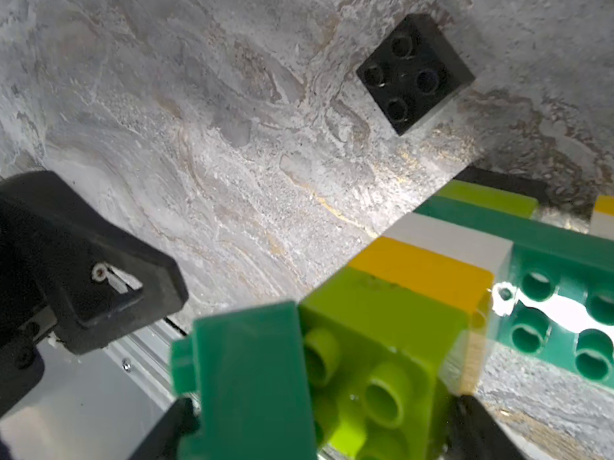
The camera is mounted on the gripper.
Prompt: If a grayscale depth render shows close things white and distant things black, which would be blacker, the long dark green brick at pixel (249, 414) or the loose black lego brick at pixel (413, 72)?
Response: The loose black lego brick.

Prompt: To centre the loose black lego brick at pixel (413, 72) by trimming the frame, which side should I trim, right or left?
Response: Left.

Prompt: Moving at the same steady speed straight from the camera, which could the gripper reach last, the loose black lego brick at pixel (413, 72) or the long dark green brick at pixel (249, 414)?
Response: The loose black lego brick.

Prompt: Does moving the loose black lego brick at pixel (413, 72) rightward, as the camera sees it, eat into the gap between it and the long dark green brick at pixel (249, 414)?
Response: No.

